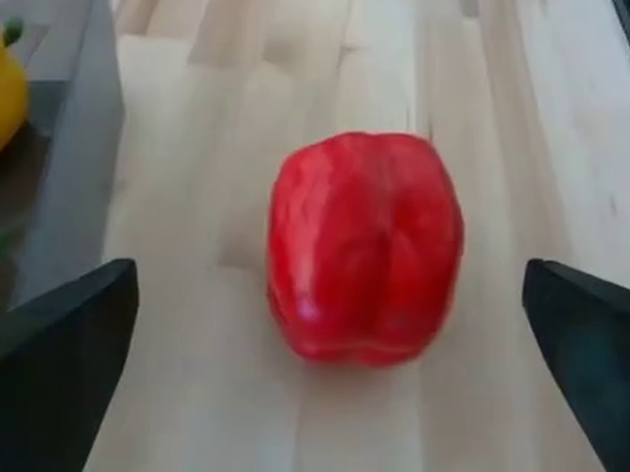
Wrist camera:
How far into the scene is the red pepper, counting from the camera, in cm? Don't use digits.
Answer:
Sixteen centimetres.
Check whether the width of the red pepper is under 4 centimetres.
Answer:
No.
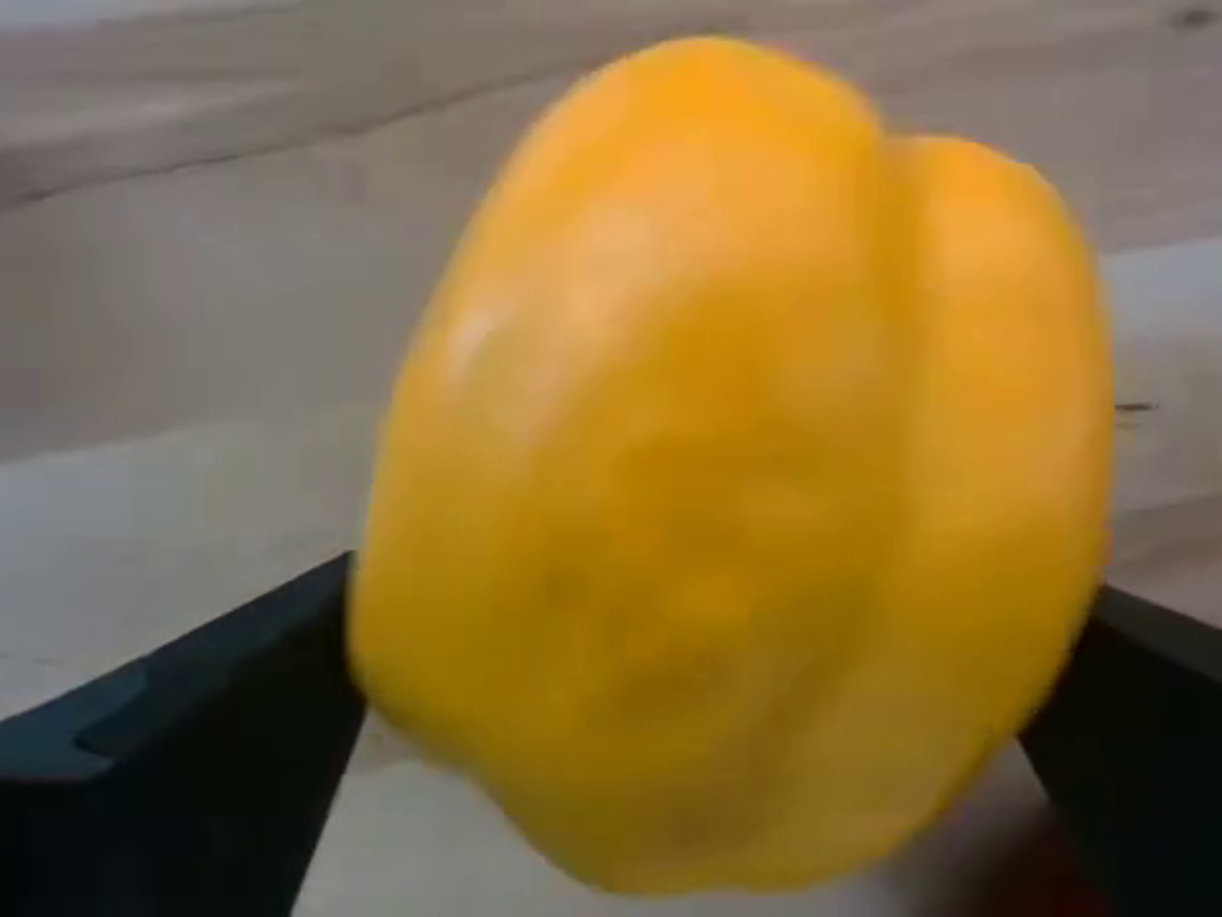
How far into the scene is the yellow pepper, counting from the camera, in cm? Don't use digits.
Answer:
Seven centimetres.
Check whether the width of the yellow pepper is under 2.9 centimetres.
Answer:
No.
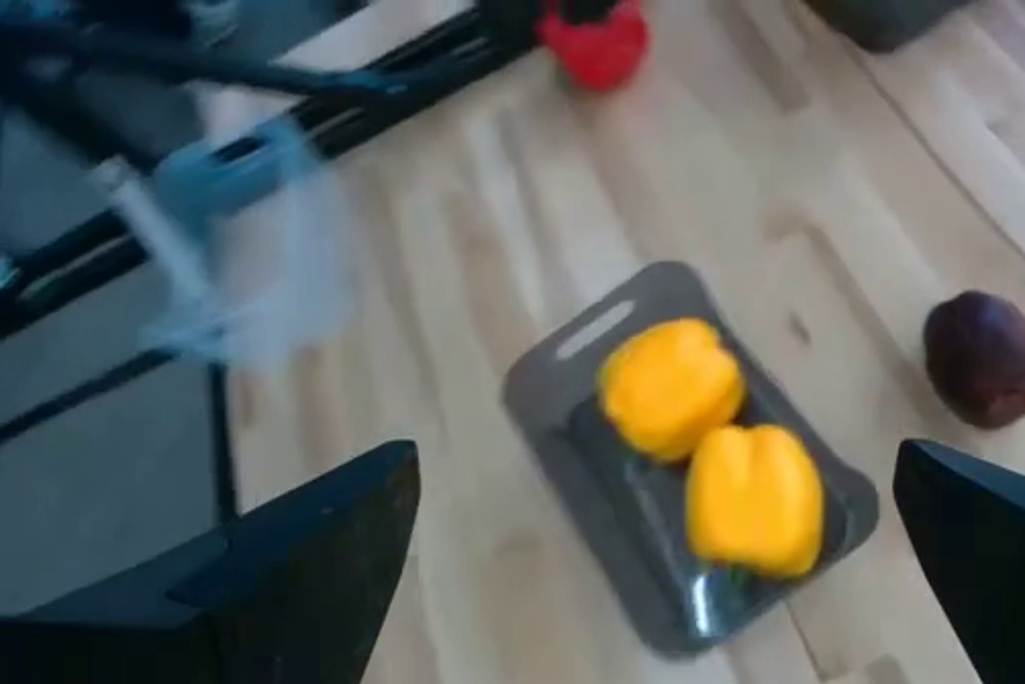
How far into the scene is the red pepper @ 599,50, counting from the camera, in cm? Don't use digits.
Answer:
Fifty-four centimetres.
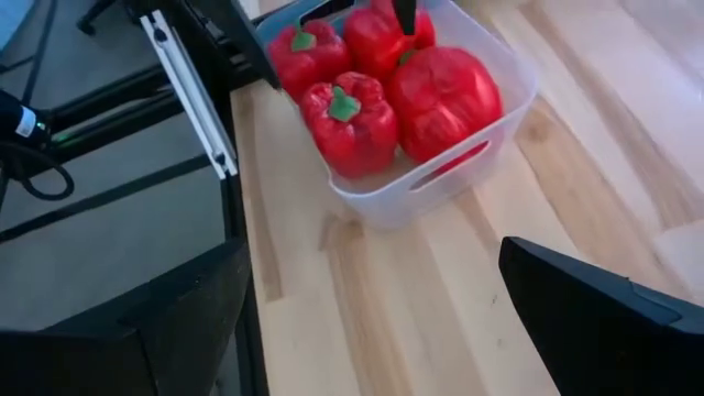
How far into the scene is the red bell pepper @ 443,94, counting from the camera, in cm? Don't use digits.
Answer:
Twenty-three centimetres.
